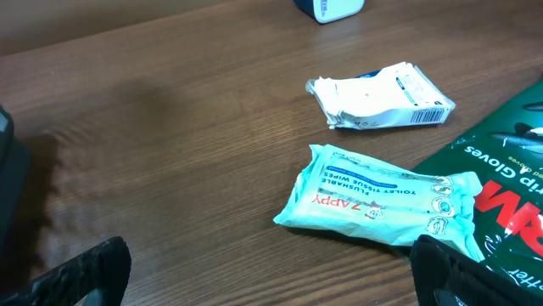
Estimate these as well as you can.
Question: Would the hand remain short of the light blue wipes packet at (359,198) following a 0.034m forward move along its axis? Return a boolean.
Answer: true

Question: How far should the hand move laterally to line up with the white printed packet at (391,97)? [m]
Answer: right: 0.116

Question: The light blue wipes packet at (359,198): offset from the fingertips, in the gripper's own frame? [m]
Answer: right: 0.058, down: 0.034, forward: 0.079

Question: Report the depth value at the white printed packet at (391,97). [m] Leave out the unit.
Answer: 0.268

